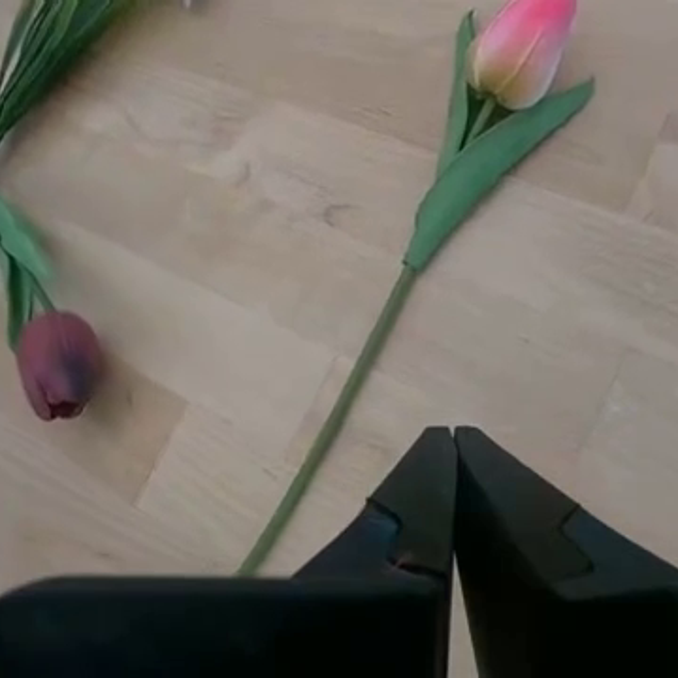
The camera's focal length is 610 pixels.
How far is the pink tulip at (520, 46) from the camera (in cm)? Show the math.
Actual span ≈ 3.1 cm
Edge pixels: (479, 32), (557, 60)
Span in the image = √((557 - 479)² + (60 - 32)²) = 83 px
Distance = focal length × actual span / span in the image = 610 × 3.1 / 83 = 22.8 cm
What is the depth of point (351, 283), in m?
0.25
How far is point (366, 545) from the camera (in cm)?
6.3
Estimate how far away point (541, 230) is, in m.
0.24
